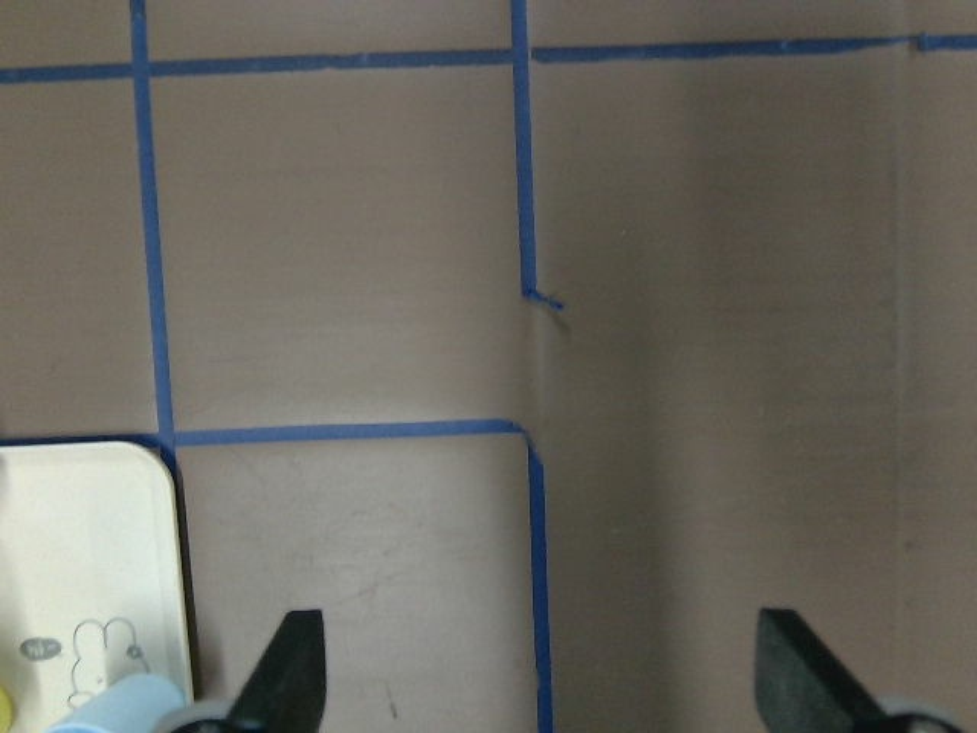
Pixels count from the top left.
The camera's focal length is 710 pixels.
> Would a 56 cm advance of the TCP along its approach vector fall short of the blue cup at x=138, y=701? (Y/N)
N
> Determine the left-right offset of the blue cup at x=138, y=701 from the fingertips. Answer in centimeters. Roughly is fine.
23 cm to the left
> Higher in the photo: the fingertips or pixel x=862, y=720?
the fingertips
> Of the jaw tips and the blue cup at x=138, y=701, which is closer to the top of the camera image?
the jaw tips
